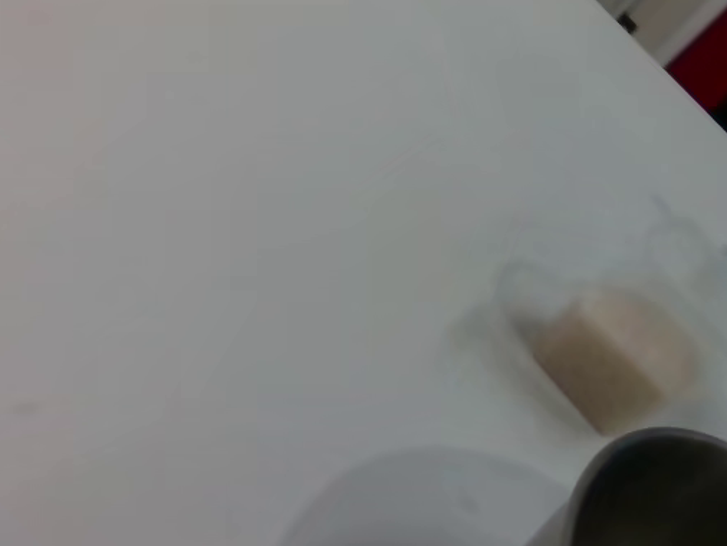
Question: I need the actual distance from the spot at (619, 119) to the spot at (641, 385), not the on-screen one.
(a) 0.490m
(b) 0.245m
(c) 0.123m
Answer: b

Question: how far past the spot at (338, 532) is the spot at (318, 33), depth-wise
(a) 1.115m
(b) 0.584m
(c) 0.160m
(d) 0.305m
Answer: c

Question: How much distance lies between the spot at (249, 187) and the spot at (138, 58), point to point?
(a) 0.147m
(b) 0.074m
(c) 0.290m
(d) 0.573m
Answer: b

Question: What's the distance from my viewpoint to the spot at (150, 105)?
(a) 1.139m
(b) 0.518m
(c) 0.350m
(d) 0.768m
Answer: c

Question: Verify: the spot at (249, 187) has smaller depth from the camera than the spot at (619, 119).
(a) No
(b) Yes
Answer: b

